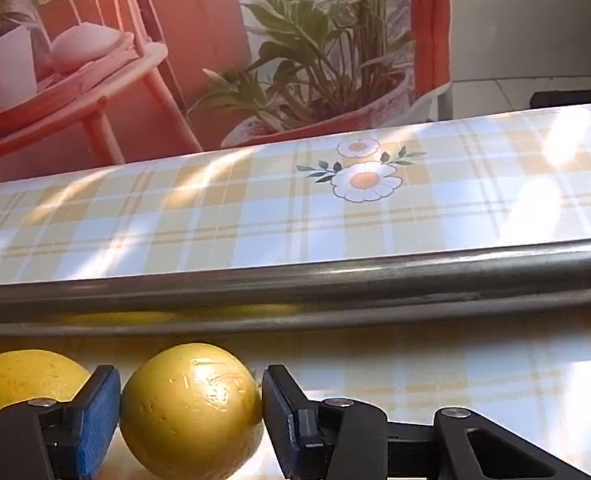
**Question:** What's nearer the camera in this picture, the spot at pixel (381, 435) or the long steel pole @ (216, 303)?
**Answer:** The spot at pixel (381, 435)

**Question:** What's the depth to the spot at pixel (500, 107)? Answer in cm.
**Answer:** 121 centimetres

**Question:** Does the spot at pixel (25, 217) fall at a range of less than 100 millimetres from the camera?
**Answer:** No

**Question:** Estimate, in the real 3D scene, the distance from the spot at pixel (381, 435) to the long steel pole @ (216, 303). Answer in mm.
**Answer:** 140 millimetres

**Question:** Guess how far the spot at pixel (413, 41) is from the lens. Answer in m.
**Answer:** 0.82 metres

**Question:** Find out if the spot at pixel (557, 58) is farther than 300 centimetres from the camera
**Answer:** No

